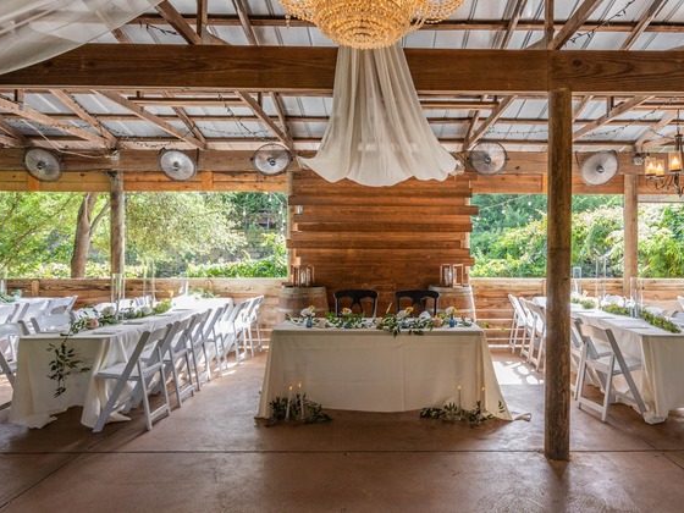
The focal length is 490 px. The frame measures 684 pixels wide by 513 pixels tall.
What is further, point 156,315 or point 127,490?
point 156,315

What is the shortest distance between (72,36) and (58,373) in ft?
8.74

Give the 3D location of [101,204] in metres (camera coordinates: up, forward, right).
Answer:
(1.23, 12.20, -5.62)

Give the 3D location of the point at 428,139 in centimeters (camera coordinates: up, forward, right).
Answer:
(90, 372, 67)

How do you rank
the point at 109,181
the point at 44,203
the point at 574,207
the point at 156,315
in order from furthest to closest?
the point at 574,207 > the point at 44,203 > the point at 109,181 > the point at 156,315

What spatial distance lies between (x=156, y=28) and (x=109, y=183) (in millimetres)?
4635

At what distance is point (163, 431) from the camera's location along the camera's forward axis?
4.14m

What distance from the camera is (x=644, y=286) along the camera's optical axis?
7930mm

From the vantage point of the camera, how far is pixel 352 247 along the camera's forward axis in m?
7.62

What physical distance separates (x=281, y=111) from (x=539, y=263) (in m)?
9.53

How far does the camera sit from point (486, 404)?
4.10 meters

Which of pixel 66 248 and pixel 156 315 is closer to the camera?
pixel 156 315

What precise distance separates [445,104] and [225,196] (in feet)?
31.7

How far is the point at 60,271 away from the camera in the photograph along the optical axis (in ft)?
43.1

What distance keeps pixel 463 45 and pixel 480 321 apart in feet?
14.0

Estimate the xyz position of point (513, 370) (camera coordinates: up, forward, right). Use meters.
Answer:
(-1.44, 5.95, 2.17)

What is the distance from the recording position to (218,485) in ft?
10.4

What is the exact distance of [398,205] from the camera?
757cm

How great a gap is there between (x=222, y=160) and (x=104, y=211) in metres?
5.04

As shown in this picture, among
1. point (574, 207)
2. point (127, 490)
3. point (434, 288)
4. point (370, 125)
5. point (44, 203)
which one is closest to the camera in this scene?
point (127, 490)

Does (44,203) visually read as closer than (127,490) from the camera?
No

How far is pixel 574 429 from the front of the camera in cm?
388

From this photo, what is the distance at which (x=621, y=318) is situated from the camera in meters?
4.91
